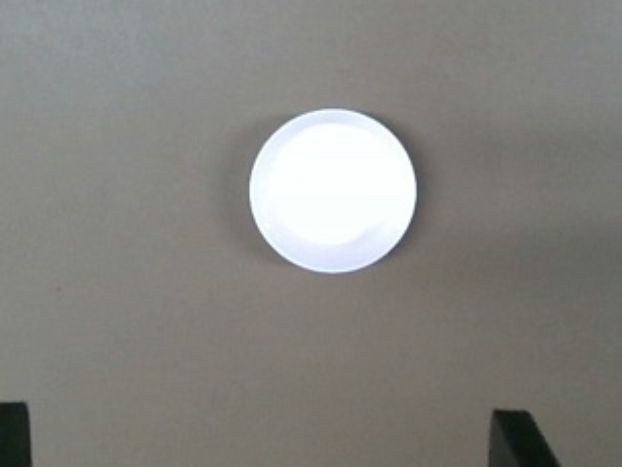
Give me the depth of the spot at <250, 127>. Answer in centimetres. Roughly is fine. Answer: 60 centimetres
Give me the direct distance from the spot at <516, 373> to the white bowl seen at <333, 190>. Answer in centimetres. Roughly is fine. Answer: 21 centimetres
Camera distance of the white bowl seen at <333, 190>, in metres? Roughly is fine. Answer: 0.60 metres
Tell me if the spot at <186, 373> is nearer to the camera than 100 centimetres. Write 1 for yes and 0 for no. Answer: 1
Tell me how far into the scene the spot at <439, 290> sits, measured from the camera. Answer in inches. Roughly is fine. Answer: 24 inches
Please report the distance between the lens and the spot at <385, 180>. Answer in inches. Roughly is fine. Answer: 23 inches
